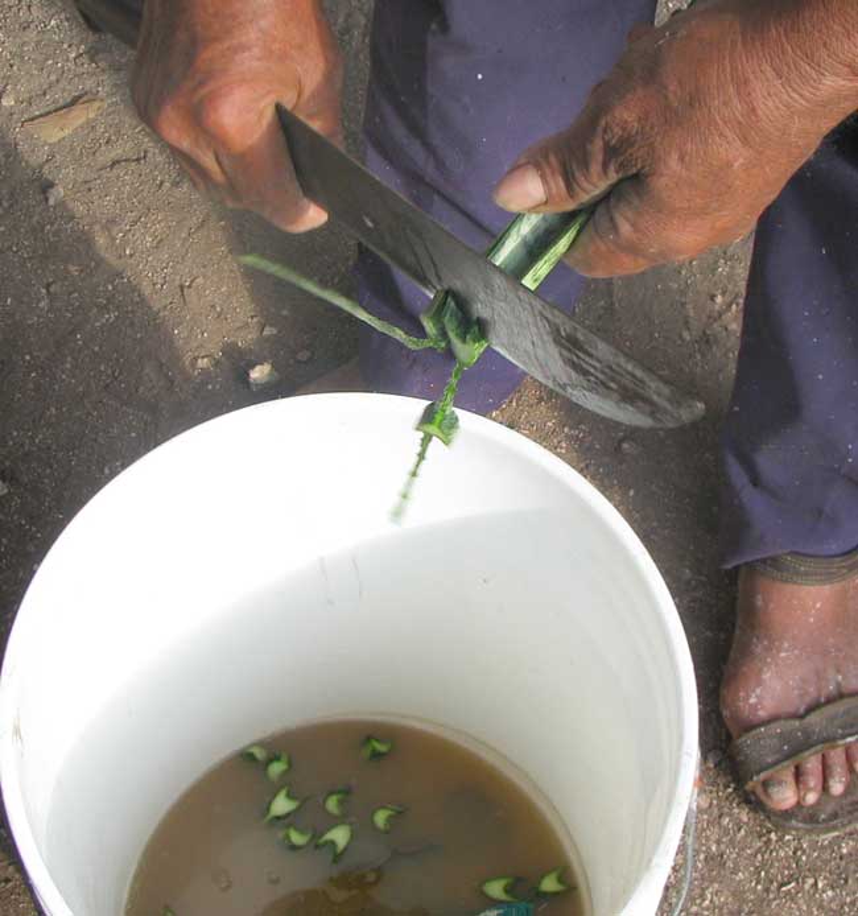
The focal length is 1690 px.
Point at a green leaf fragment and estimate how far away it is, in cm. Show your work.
Position in the image: (462, 334)
Opposite edges: (448, 294), (474, 362)
Size in pixels = √((474 − 448)² + (362 − 294)²) = 73 px
Physical size ≈ 3.7 cm
Distance from the camera = focal length × physical size ÷ size in pixels = 1690 × 3.7 ÷ 73 = 85.7 cm
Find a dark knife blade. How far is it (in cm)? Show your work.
Position in the image: (483, 288)
Opposite edges: (277, 110), (685, 423)
Size in pixels = √((685 − 277)² + (423 − 110)²) = 514 px
Physical size ≈ 25.1 cm
Distance from the camera = focal length × physical size ÷ size in pixels = 1690 × 25.1 ÷ 514 = 82.5 cm
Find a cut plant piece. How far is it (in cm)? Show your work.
Position in the image: (536, 244)
Opposite edges: (499, 267), (592, 210)
Size in pixels = √((592 − 499)² + (267 − 210)²) = 109 px
Physical size ≈ 5.8 cm
Distance from the camera = focal length × physical size ÷ size in pixels = 1690 × 5.8 ÷ 109 = 89.9 cm
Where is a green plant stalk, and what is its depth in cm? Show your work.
Position in the image: (342, 302)
Opposite edges: (244, 255), (442, 350)
Size in pixels = √((442 − 244)² + (350 − 255)²) = 220 px
Physical size ≈ 11.0 cm
Distance from the camera = focal length × physical size ÷ size in pixels = 1690 × 11.0 ÷ 220 = 84.5 cm
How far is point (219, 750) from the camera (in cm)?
110.5
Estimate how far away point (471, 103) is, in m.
1.155
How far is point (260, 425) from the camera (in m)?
0.920
